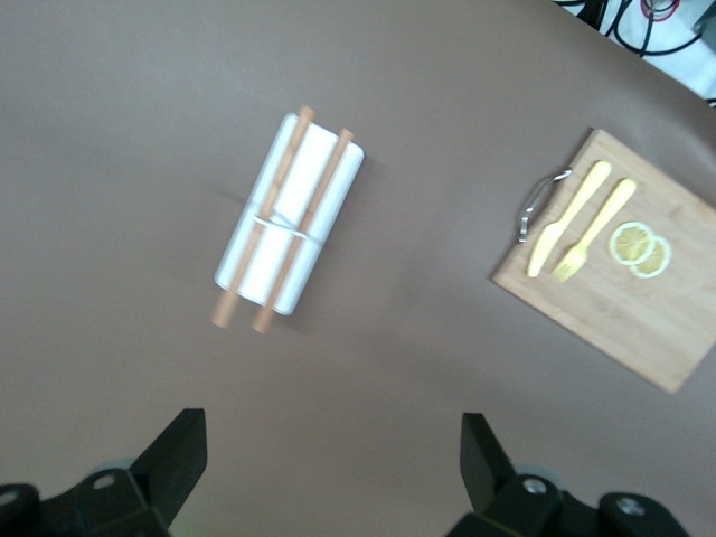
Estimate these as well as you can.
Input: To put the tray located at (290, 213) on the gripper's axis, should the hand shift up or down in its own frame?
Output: up
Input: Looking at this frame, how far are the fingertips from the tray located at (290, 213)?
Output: 0.424m
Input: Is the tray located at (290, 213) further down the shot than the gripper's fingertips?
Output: no
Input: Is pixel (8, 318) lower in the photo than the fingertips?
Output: no
